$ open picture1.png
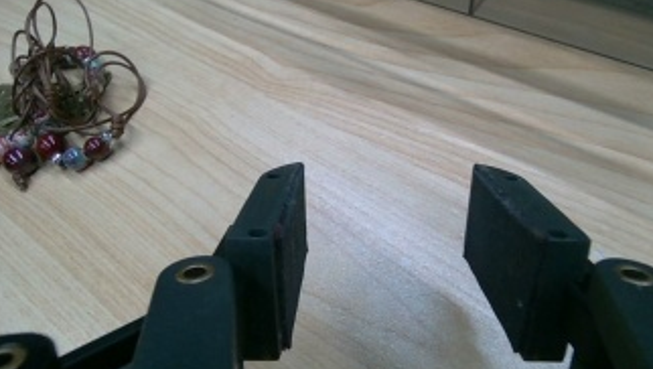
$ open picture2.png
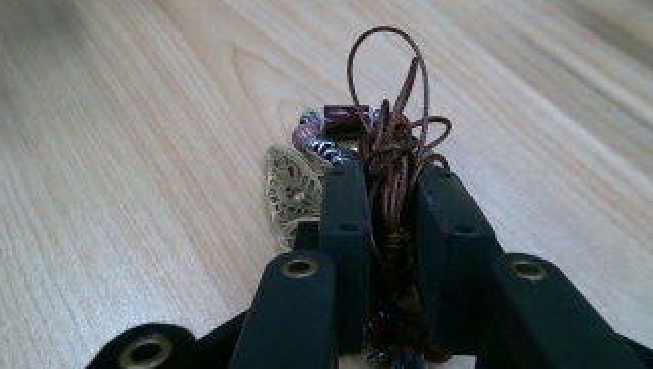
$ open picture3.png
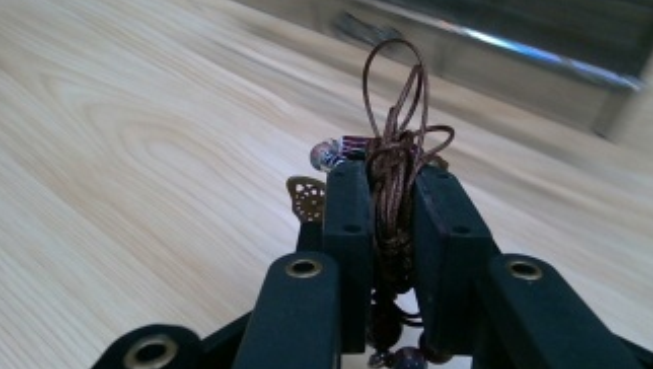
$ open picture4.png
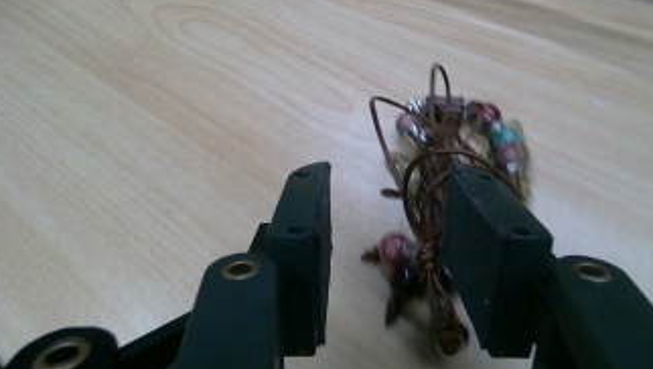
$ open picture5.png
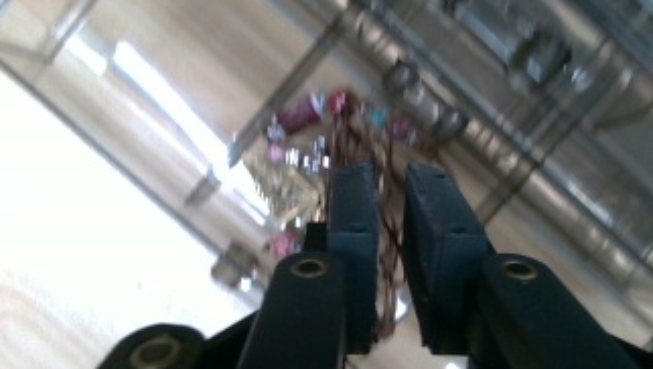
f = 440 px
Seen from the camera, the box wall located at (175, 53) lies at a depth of eighteen centimetres.
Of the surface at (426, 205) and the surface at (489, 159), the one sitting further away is the surface at (489, 159).
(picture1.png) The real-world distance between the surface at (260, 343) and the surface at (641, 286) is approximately six centimetres.
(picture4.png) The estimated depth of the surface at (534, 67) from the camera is sixteen centimetres.
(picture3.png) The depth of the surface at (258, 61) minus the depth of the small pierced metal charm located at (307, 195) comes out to seventeen centimetres.
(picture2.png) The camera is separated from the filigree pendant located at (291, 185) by eleven centimetres.
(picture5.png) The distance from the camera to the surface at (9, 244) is eighteen centimetres.
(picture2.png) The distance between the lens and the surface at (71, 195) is thirteen centimetres.
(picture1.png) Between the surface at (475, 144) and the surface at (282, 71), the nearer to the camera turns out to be the surface at (475, 144).
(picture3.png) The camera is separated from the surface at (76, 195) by twenty-one centimetres.
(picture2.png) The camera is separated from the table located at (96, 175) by thirteen centimetres.
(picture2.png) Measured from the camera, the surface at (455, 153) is thirteen centimetres away.
